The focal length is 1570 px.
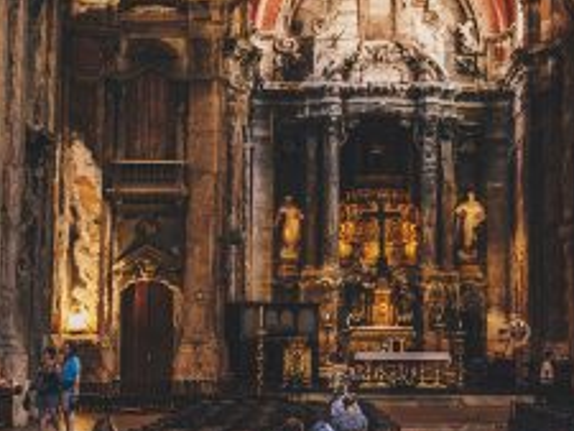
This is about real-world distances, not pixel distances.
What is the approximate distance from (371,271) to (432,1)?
32.7 feet

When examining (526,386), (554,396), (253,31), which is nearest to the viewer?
(554,396)

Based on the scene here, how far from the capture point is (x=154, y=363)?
3415 centimetres

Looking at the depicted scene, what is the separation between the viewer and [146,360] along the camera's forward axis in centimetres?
3422

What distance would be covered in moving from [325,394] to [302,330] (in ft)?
5.29

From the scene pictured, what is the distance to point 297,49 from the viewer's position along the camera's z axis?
54.7 m

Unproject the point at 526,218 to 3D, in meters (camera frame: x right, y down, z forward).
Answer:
(6.76, 0.08, 43.98)

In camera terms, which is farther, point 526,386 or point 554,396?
point 526,386

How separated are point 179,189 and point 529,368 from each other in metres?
12.0

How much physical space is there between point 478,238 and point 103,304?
21.3 metres

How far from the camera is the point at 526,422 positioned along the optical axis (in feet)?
83.6

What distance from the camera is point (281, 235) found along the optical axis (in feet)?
173

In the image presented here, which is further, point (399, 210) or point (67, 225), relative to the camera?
point (399, 210)

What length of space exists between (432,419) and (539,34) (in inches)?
539

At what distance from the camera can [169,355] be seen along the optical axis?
112ft

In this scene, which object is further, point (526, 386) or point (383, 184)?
point (383, 184)

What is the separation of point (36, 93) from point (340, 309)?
2468 cm

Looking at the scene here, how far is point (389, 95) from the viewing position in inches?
2078

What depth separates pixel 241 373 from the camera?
125 feet

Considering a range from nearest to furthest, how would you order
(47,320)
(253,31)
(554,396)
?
(47,320) < (554,396) < (253,31)

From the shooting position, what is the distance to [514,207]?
5110 centimetres

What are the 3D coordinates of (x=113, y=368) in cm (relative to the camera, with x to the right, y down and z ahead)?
(-362, 321, 3342)

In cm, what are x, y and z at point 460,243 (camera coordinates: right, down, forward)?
(578, 94, 5216)
